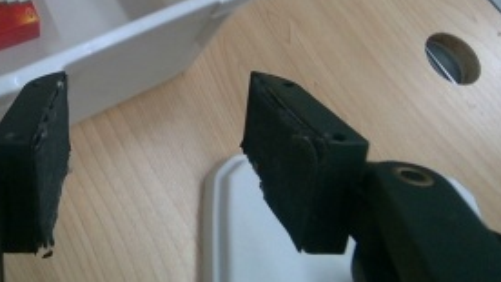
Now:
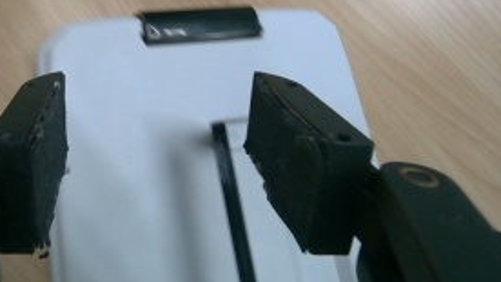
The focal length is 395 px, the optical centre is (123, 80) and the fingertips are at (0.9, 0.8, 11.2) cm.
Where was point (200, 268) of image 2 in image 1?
out of view
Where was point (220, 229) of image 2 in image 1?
out of view
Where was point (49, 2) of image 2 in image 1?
[215, 128]
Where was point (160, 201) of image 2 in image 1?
out of view
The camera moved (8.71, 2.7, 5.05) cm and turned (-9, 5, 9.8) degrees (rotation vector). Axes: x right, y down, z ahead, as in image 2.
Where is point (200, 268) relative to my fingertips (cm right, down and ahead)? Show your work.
Match in image 1: out of view, so can't triangulate
Estimated depth ≈ 18.5 cm
Right of the camera = (x - centre x) × depth / focal length = (200 - 123) × 18.5 / 395 = 3.6 cm
Down from the camera = (y - centre y) × depth / focal length = (268 - 80) × 18.5 / 395 = 8.8 cm
Offset = (right, down, depth) - fingertips = (3.6, 8.8, 18.5) - (0.9, 0.8, 11.2) = (2.7, 8.0, 7.3) cm
Is that point where the fingertips would close? no
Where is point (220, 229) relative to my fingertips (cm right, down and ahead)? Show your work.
Match in image 1: out of view, so can't triangulate
Estimated depth ≈ 19.2 cm
Right of the camera = (x - centre x) × depth / focal length = (220 - 123) × 19.2 / 395 = 4.7 cm
Down from the camera = (y - centre y) × depth / focal length = (229 - 80) × 19.2 / 395 = 7.2 cm
Offset = (right, down, depth) - fingertips = (4.7, 7.2, 19.2) - (0.9, 0.8, 11.2) = (3.8, 6.4, 8.0) cm
Is that point where the fingertips would close? no
